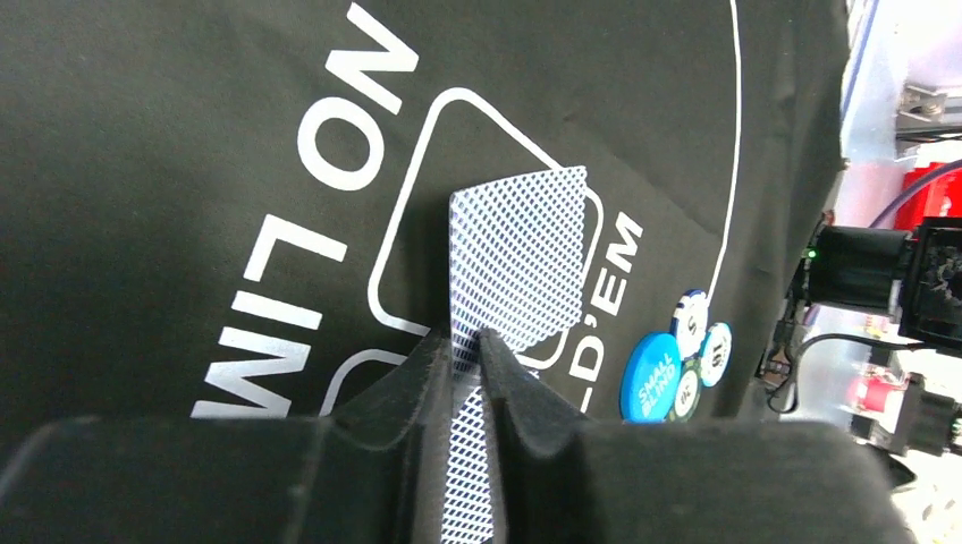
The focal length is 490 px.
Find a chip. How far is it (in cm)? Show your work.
Location: (716, 350)
Edges: (707, 387), (723, 323)
Size in the image = √((723 - 707)² + (387 - 323)²) = 66 px
Real size ≈ 4.0 cm
Distance from the camera = focal length × real size / size in the image = 490 × 4.0 / 66 = 29.7 cm
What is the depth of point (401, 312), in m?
0.140
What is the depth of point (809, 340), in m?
0.407
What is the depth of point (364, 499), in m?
0.050
